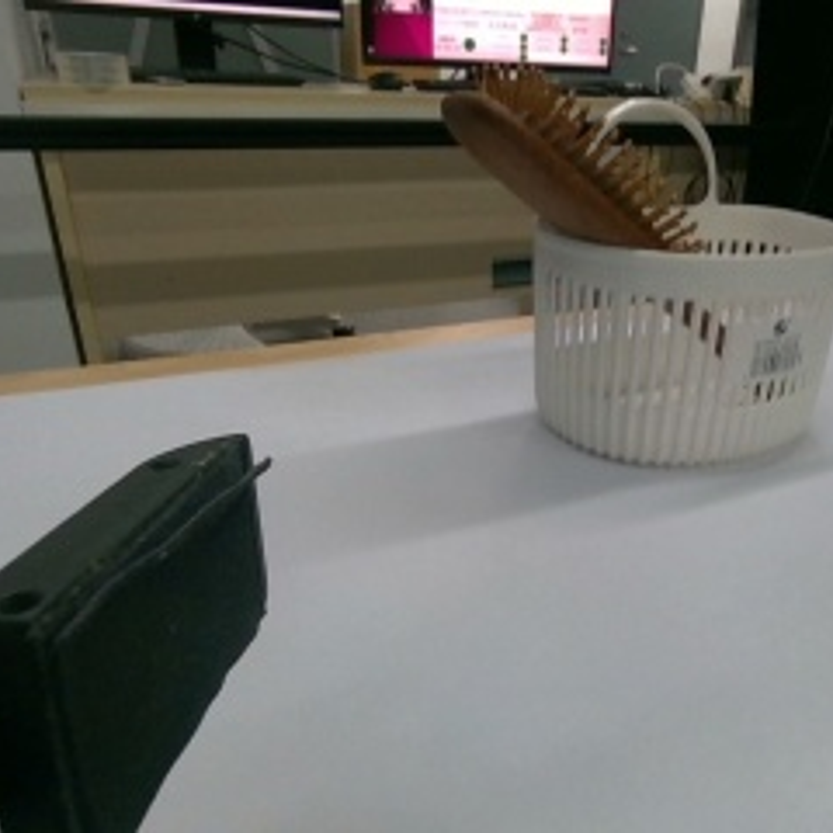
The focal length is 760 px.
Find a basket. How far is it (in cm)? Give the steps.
Location: (682, 334)
Opposite edges: (534, 253), (830, 329)
Size in the image = √((830 − 534)² + (329 − 253)²) = 306 px
True size ≈ 14.0 cm
Distance = focal length × true size / size in the image = 760 × 14.0 / 306 = 34.8 cm
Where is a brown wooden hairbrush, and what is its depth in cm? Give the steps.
Location: (588, 182)
Opposite edges: (477, 92), (668, 248)
Size in the image = √((668 − 477)² + (248 − 92)²) = 247 px
True size ≈ 10.0 cm
Distance = focal length × true size / size in the image = 760 × 10.0 / 247 = 30.8 cm
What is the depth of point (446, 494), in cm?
32.3
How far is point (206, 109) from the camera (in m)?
1.247
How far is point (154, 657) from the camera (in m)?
0.069
